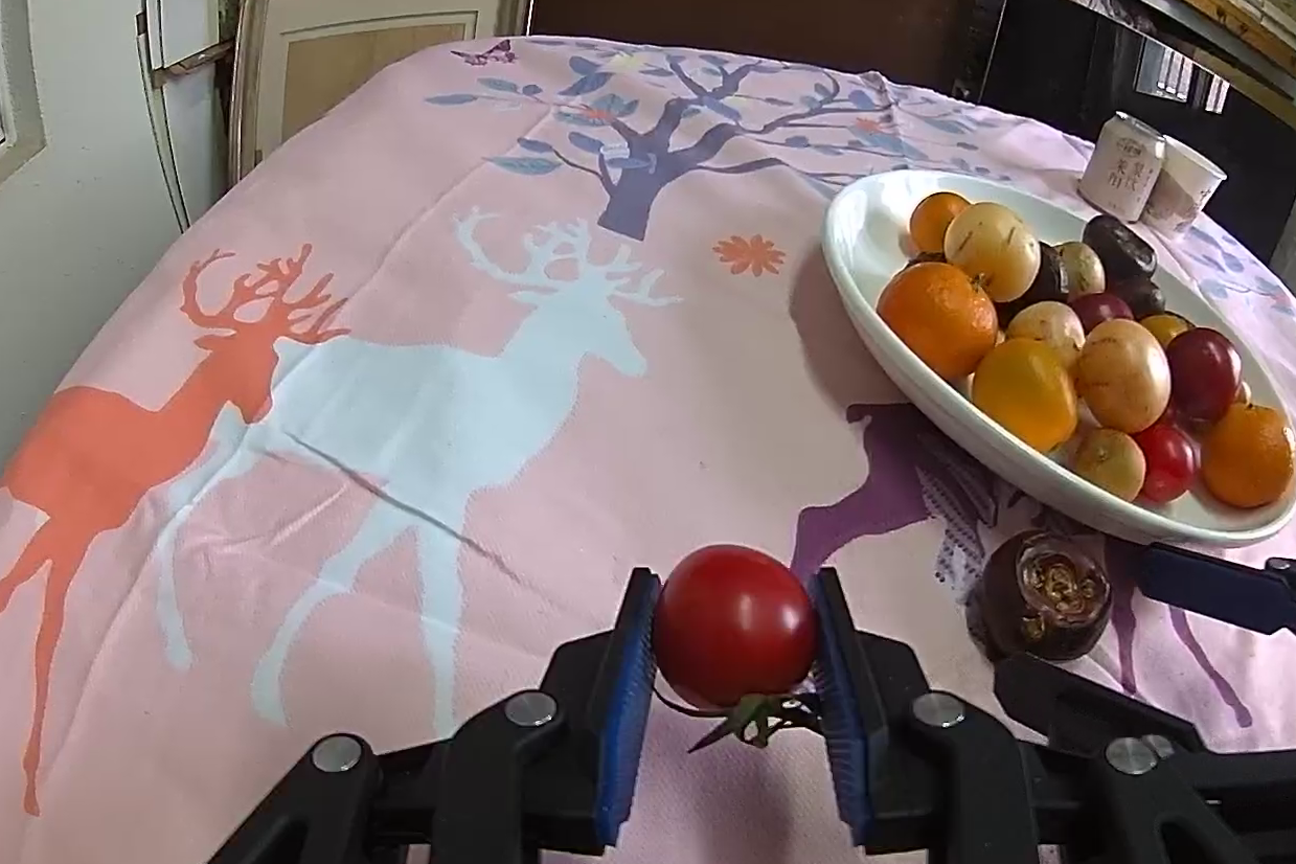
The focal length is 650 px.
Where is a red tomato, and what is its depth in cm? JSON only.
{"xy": [734, 623], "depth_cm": 10.1}
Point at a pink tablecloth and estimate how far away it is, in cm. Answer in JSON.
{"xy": [429, 476], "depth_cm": 16.8}
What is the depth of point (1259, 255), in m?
1.20
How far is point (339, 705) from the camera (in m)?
0.12
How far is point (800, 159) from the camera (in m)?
0.40
